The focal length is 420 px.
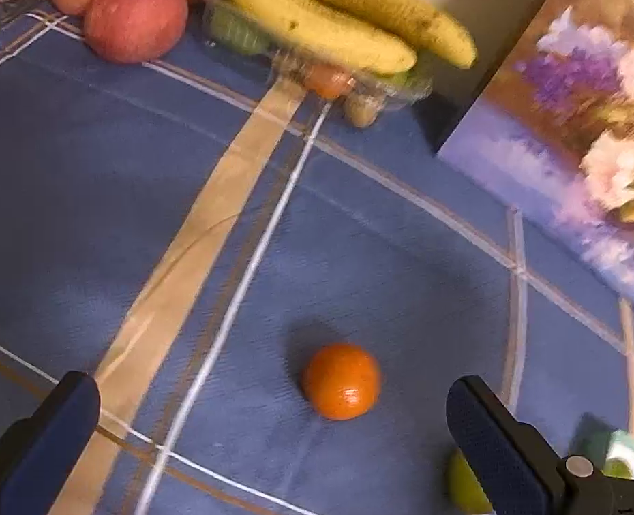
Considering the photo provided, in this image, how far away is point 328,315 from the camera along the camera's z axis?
9.15 inches

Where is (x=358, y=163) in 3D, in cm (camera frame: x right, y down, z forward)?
(3.1, -6.8, 29.8)

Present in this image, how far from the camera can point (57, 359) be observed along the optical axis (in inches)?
6.44

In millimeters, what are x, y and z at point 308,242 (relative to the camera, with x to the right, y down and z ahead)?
(-5, -9, 248)

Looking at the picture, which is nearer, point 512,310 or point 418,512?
point 418,512

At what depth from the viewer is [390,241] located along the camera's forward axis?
274mm

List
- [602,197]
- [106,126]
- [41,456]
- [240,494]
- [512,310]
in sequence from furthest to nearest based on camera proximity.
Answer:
1. [602,197]
2. [512,310]
3. [106,126]
4. [240,494]
5. [41,456]

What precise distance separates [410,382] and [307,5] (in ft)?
0.87

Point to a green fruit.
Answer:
(467, 485)

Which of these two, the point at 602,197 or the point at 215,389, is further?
the point at 602,197

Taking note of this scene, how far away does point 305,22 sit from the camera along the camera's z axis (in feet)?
0.85

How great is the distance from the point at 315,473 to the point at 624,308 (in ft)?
1.34

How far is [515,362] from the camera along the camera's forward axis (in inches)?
10.83

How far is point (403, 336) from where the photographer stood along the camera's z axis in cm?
24.6

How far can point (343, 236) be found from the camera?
0.854ft

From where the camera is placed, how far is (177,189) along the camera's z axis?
0.751ft

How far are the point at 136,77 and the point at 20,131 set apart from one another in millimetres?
92

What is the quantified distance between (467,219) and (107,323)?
26.8 centimetres
